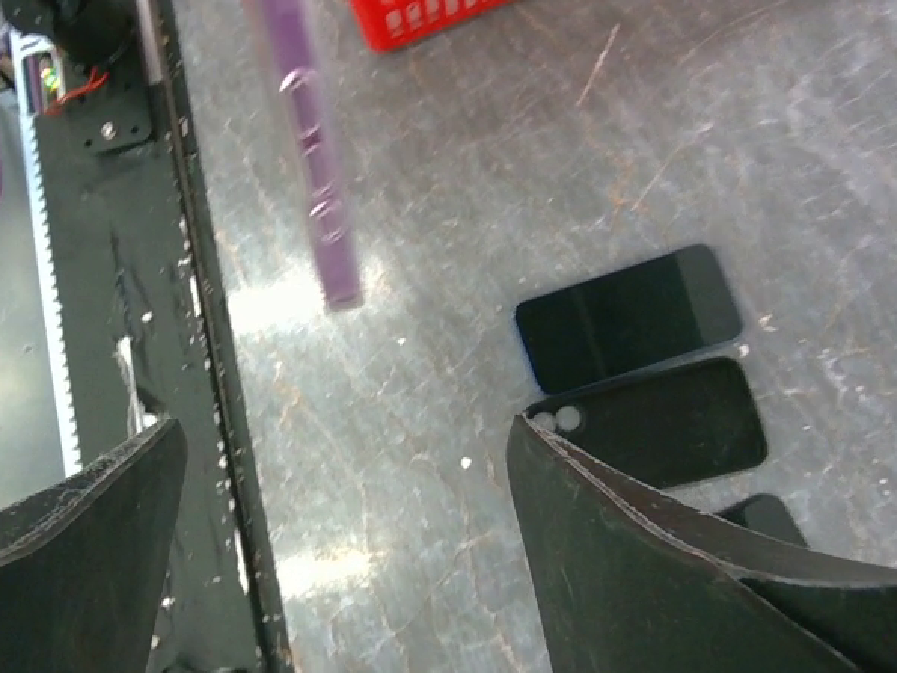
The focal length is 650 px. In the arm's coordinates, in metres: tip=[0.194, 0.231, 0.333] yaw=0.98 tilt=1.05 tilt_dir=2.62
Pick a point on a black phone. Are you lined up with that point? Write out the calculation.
Black phone: at (608, 326)
Where the gripper would land if it went straight down: (410, 451)
Error right in the picture: about 0.140 m
Error up in the picture: about 0.083 m
Picture right, in the arm's axes = (cos(yaw), sin(yaw)) = (cos(0.98), sin(0.98)) = (0.557, 0.830)
Picture up, in the arm's axes = (-sin(yaw), cos(yaw)) = (-0.830, 0.557)
Move = error right * picture right + error up * picture up = 0.140 * (0.557, 0.830) + 0.083 * (-0.830, 0.557) = (0.009, 0.162) m
Goal = tip + move = (0.194, 0.231) + (0.009, 0.162) = (0.203, 0.393) m
Distance to move = sqrt(0.009^2 + 0.162^2) = 0.162 m
Lined up (within 0.02 m)? 0.162 >= 0.02, so no
